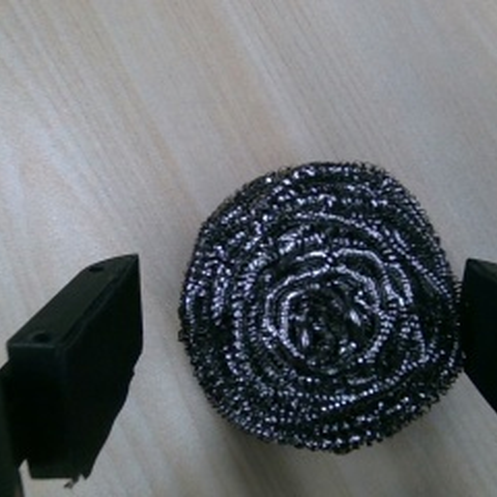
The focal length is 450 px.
| the round steel-wool scourer at column 319, row 334 - width | 5.3 cm |
